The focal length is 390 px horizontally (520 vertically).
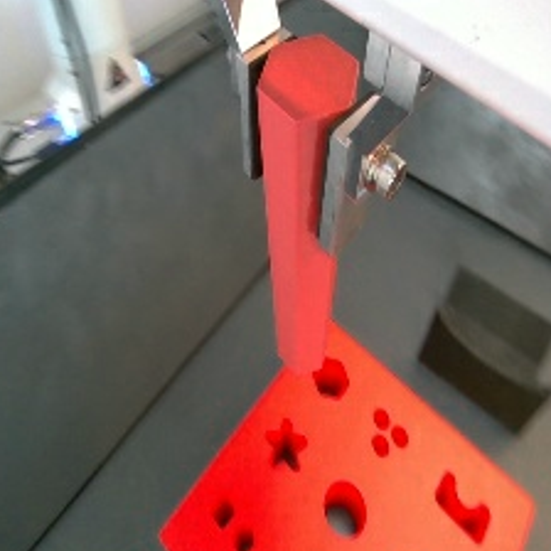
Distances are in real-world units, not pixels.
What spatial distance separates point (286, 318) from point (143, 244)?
27.7 cm

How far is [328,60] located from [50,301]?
0.35 meters

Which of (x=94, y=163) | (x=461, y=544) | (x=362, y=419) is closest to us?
(x=461, y=544)

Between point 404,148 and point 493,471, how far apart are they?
0.40 metres

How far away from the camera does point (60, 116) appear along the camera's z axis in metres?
0.58

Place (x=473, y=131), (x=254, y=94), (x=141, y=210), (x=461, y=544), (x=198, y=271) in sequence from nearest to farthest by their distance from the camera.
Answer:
1. (x=254, y=94)
2. (x=461, y=544)
3. (x=141, y=210)
4. (x=198, y=271)
5. (x=473, y=131)

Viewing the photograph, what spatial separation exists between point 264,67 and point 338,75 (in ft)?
0.08

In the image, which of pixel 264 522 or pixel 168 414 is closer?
pixel 264 522

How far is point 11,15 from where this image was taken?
735mm

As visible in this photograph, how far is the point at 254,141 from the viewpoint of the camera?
5.64 inches

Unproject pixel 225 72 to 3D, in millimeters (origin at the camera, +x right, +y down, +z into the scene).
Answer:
(-65, -198, 498)

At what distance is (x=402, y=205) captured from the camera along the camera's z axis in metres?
0.59

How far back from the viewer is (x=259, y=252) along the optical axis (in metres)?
0.52

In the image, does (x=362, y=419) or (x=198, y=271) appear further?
(x=198, y=271)

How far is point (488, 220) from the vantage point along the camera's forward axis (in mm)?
566

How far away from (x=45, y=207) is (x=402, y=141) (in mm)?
511

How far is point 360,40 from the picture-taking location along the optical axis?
0.65 metres

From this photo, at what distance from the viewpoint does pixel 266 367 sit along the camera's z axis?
0.46m

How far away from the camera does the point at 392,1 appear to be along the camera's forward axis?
0.252ft

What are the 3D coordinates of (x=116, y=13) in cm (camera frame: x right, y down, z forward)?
(-22.1, -27.5, 53.0)

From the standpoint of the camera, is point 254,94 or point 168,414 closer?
point 254,94

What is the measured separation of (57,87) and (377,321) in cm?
53.5

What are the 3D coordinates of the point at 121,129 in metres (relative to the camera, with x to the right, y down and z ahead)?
(-0.169, -0.121, 0.421)
